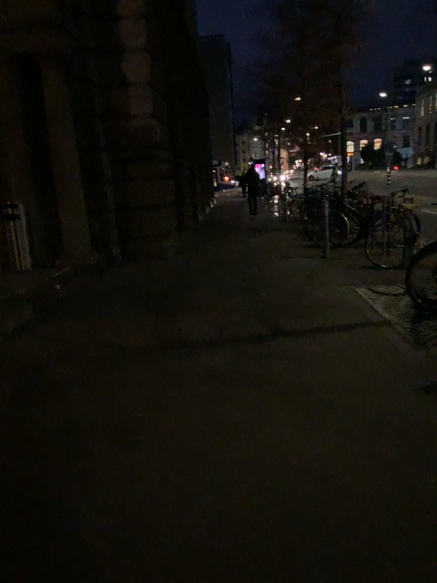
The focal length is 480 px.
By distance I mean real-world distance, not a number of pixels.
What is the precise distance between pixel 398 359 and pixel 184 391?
1663mm

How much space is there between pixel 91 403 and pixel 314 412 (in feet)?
4.75

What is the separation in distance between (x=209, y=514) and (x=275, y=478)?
39 centimetres

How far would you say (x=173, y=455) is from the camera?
2.54 m

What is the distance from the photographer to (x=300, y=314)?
4898 millimetres

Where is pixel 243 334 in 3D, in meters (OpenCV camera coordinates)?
(0.24, 0.45, 4.40)

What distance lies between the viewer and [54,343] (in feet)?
14.5

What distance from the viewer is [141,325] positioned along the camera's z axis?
478 centimetres

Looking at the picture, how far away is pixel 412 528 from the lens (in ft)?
6.45

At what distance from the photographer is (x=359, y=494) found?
2.19 metres

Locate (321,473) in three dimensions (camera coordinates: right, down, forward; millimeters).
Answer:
(502, 915, 2342)

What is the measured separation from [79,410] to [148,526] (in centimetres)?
124

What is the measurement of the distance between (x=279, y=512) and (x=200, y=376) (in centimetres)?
156

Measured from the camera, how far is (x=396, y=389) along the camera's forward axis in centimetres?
319

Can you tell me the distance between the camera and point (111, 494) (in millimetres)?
2258

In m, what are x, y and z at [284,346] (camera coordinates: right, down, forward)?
(0.57, 0.52, 4.08)

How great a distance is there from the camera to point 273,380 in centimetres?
343
